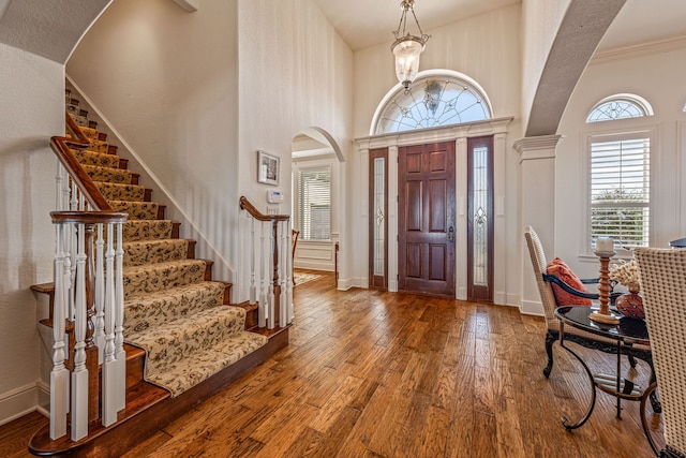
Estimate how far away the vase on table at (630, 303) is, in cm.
165.9
